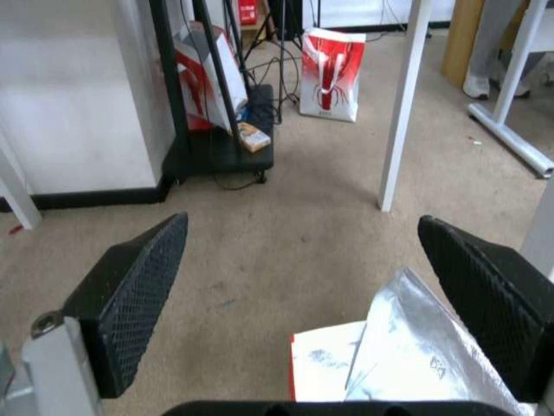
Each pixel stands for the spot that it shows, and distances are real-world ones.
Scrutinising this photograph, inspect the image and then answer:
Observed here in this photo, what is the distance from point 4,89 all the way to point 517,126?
6.590ft

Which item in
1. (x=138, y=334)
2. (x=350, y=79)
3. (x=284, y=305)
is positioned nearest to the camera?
(x=138, y=334)

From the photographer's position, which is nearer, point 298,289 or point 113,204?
point 298,289

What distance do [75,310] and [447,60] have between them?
2.187m

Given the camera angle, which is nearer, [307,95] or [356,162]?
[356,162]

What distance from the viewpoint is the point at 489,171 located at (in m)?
1.088

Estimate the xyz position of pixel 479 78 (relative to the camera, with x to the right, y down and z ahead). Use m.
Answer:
(1.133, -0.554, 1.564)

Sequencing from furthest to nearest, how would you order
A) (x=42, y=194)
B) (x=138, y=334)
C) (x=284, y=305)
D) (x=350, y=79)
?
(x=350, y=79) > (x=42, y=194) > (x=284, y=305) > (x=138, y=334)

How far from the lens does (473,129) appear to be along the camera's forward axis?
1.326 metres

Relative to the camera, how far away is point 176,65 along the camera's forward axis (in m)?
0.939

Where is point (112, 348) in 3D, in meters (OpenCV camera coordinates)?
(-0.040, 0.025, 0.068)

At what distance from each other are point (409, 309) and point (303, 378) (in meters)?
0.158

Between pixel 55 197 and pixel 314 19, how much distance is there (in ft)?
7.711

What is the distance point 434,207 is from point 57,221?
129.8 centimetres

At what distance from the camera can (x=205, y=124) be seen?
118.9cm

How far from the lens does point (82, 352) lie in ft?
0.203

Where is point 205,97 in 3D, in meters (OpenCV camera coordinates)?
(-0.278, -0.317, 1.058)

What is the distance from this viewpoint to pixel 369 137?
129.3 cm

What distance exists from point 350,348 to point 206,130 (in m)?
1.027

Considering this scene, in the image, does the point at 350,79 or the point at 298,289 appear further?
the point at 350,79

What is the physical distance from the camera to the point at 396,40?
2.459 m

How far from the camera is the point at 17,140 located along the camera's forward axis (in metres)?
0.879

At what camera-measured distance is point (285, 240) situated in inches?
34.27
